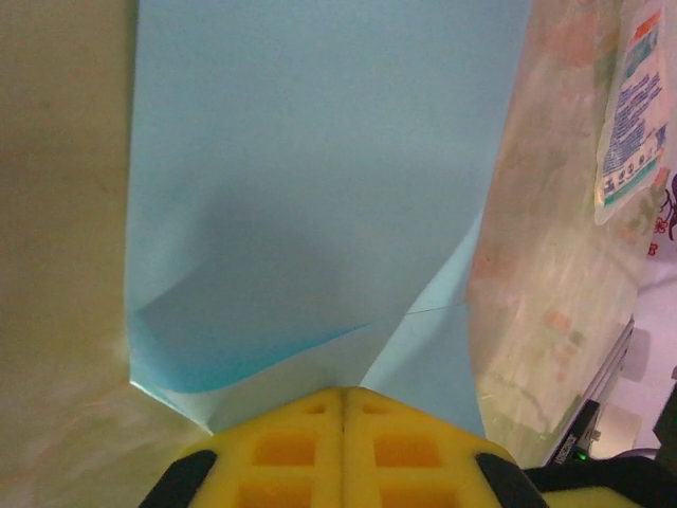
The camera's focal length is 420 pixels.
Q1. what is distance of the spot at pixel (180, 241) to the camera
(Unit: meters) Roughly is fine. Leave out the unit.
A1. 0.06

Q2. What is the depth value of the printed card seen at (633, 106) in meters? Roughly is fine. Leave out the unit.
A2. 0.22

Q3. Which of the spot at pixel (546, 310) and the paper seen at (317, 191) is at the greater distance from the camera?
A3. spot at pixel (546, 310)

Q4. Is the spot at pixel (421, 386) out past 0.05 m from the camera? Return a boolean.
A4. true

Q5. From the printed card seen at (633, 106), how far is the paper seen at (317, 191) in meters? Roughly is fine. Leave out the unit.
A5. 0.23

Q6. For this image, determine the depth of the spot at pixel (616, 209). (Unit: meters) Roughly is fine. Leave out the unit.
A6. 0.24

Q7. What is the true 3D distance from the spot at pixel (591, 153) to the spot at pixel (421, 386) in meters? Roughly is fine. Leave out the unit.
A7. 0.16

